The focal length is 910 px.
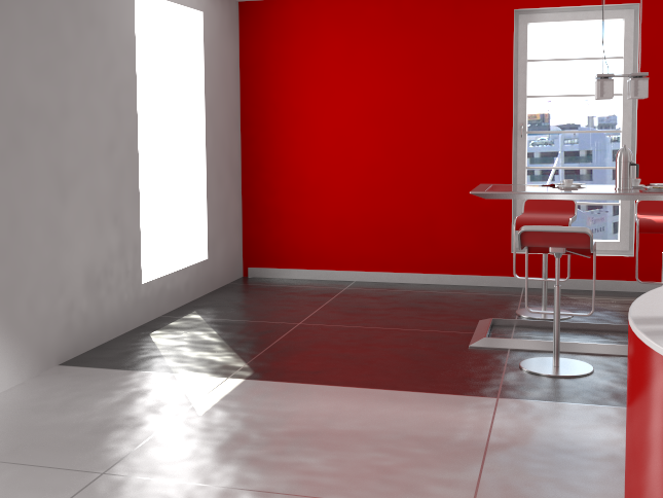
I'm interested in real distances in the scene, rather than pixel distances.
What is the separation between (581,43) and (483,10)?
0.87 m

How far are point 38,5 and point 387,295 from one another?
384cm

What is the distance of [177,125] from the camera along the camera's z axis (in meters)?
7.75

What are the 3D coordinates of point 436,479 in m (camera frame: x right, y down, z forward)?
(0.42, 0.93, 3.75)

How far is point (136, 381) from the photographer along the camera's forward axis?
5145mm

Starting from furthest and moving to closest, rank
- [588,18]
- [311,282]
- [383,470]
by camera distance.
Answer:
[311,282]
[588,18]
[383,470]

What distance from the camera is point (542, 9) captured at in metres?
7.90

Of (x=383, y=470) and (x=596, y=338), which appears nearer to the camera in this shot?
(x=383, y=470)

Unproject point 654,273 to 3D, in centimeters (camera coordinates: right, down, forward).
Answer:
(270, 20, 786)

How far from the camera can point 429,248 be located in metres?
8.28

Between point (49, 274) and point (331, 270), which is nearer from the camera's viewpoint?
point (49, 274)

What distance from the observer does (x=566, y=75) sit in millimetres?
7924

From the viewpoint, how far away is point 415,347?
19.5 ft

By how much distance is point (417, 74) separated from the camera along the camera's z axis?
8099 mm

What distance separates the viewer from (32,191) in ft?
16.9

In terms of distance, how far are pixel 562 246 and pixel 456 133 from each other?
3059 millimetres

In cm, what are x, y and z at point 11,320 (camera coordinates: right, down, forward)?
(-178, 40, 499)

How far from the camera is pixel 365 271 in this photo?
8453 millimetres

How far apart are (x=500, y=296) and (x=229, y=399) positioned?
3.49 m

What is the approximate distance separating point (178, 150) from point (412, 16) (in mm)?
2383

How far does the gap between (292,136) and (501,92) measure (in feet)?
6.30

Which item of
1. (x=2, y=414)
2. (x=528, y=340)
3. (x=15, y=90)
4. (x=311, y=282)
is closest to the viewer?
(x=2, y=414)
